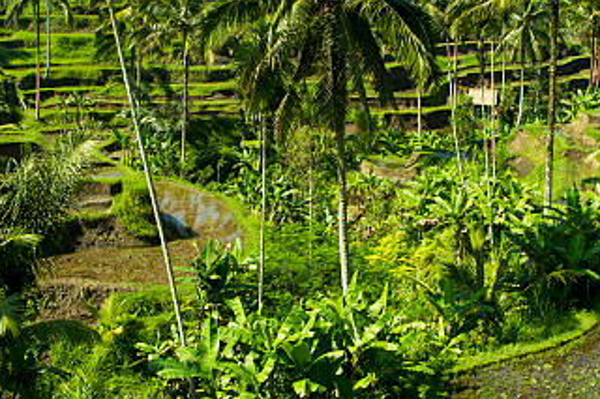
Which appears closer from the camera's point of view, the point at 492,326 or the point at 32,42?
the point at 492,326

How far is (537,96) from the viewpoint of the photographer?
154 feet

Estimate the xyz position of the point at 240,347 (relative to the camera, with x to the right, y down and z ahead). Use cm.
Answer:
(-100, 246, 1201)

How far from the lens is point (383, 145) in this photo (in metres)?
37.6

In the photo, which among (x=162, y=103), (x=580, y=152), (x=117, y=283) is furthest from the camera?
(x=162, y=103)

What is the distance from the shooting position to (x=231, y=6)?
479 inches

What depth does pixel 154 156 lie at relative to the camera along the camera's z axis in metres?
32.3

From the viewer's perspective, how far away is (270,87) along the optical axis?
1382cm

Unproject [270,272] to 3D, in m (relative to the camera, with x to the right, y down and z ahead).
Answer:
(-0.78, 1.90, 18.77)

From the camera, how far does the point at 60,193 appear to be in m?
14.2

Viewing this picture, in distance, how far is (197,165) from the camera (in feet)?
105

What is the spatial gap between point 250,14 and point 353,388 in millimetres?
6708

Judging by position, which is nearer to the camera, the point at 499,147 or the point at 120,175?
the point at 120,175

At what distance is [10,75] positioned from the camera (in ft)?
133

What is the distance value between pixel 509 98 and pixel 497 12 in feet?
114

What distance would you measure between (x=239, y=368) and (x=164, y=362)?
46.2 inches

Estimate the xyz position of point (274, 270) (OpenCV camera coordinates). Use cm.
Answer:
(-69, 185, 1880)

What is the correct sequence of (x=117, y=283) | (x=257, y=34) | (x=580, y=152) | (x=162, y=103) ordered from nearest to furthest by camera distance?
(x=257, y=34), (x=117, y=283), (x=580, y=152), (x=162, y=103)

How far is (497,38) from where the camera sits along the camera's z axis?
3983 centimetres

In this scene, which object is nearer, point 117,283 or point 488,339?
point 488,339

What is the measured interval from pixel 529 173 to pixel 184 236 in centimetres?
1717

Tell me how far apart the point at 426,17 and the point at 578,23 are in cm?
3847

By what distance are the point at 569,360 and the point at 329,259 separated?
7.16 metres
